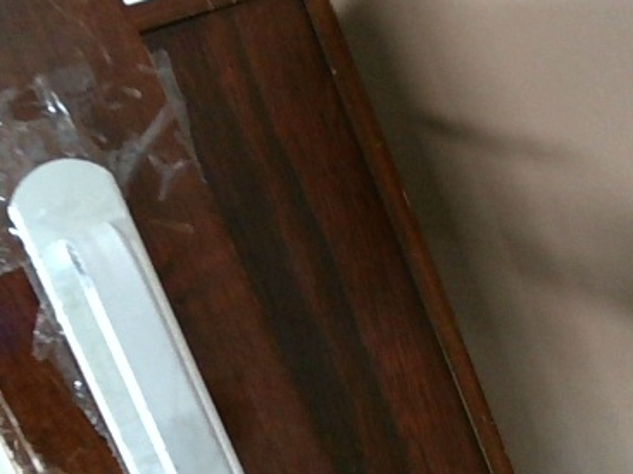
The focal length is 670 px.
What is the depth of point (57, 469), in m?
0.252
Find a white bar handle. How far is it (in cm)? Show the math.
Position in the image: (145, 417)
Opposite edges: (119, 449), (213, 407)
Apparent size = sqrt((213 - 119)^2 + (449 - 407)^2) = 103 px
Real size: about 3.2 cm
Distance from the camera = focal length * real size / apparent size = 670 * 3.2 / 103 = 20.8 cm
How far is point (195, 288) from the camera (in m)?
0.256
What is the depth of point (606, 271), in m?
0.235
